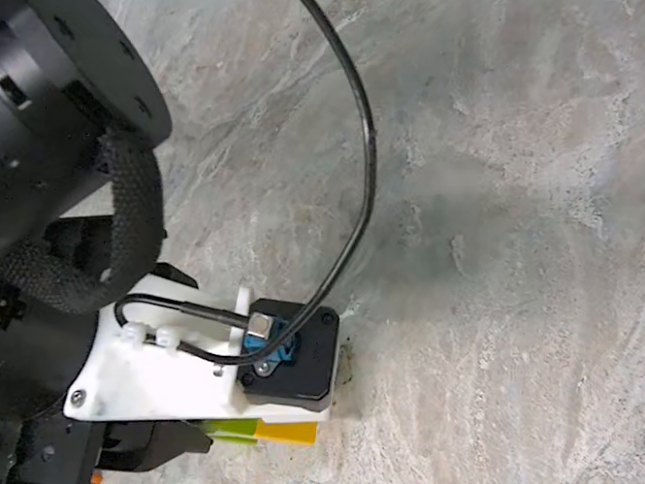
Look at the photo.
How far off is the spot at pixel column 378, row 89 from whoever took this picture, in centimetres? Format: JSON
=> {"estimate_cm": 43}
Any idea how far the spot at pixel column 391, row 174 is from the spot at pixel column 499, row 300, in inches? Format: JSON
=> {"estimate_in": 4}
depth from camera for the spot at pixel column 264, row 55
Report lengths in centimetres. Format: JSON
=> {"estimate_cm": 52}
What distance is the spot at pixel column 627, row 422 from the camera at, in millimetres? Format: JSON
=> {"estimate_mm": 267}
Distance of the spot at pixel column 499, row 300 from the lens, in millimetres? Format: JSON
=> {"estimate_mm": 327}
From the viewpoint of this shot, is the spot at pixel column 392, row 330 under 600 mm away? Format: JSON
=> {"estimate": true}
